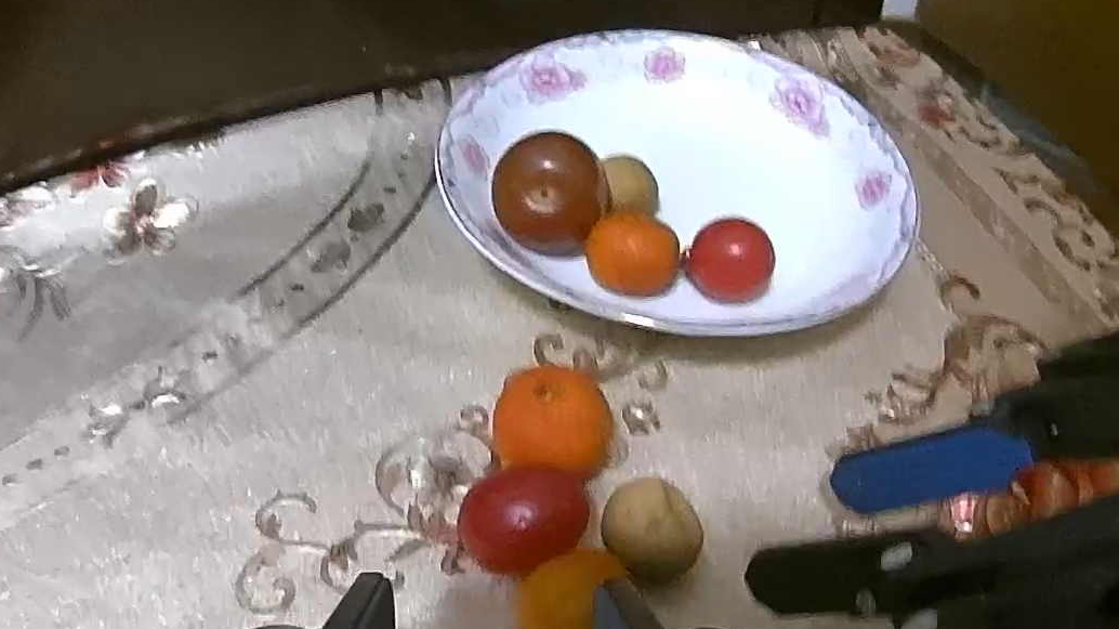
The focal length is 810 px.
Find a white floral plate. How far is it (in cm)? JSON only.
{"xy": [791, 166], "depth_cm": 31.3}
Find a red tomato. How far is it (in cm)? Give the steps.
Location: (728, 260)
Edge pixels: (730, 218), (730, 304)
Span in pixels = 304 − 218 = 86 px
True span ≈ 2.9 cm
Depth = focal length × true span / span in pixels = 810 × 2.9 / 86 = 27.3 cm
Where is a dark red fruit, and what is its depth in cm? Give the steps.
Location: (550, 193)
Edge pixels: (498, 161), (598, 221)
Span in pixels = √((598 − 498)² + (221 − 161)²) = 117 px
True span ≈ 4.0 cm
Depth = focal length × true span / span in pixels = 810 × 4.0 / 117 = 27.7 cm
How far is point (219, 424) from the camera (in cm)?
25.3
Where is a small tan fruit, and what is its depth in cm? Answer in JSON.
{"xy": [634, 184], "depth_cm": 28.4}
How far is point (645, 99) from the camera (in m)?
0.34
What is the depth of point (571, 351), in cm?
27.1
